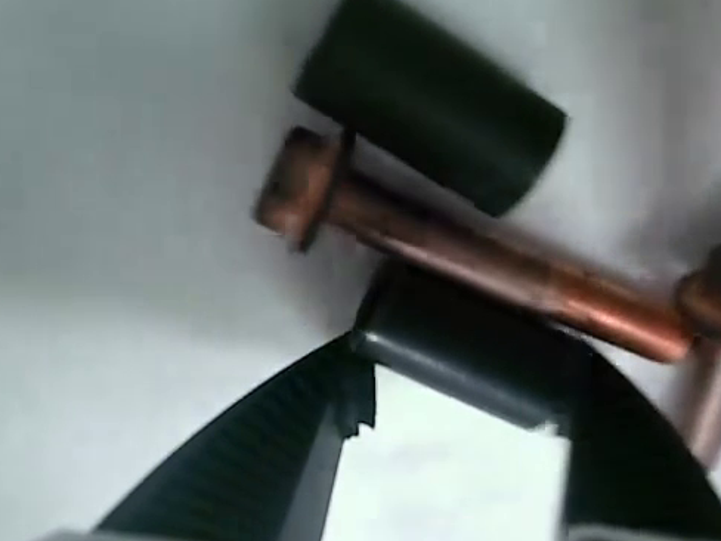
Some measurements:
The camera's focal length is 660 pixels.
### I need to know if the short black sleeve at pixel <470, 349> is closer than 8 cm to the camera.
No

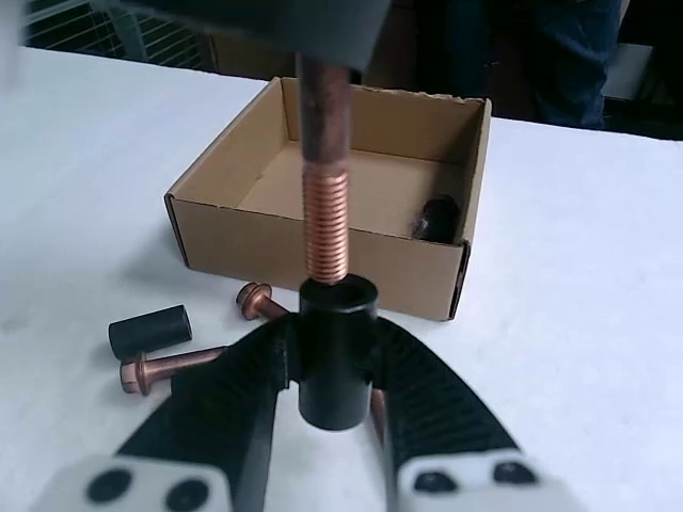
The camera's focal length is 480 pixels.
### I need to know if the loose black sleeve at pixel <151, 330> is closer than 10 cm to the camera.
No

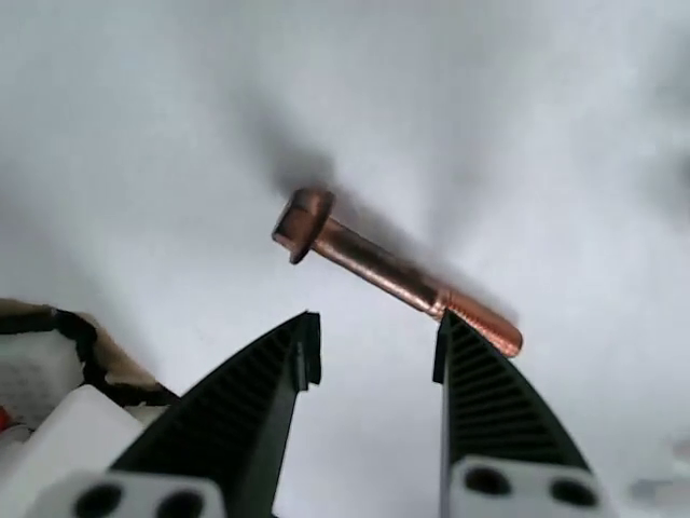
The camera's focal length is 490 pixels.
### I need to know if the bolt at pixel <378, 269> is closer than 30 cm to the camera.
Yes

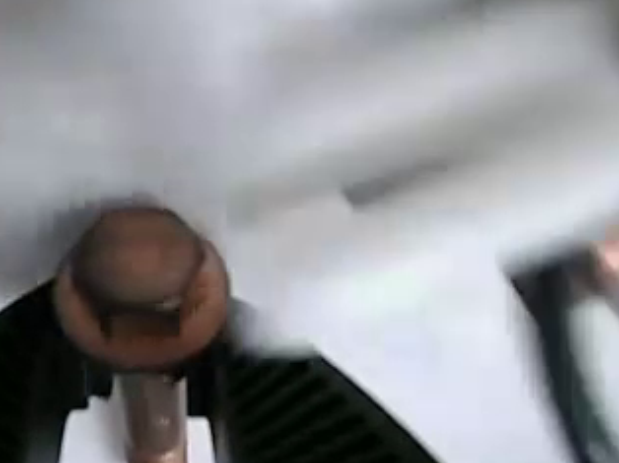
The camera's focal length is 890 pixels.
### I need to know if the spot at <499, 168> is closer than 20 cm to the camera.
Yes

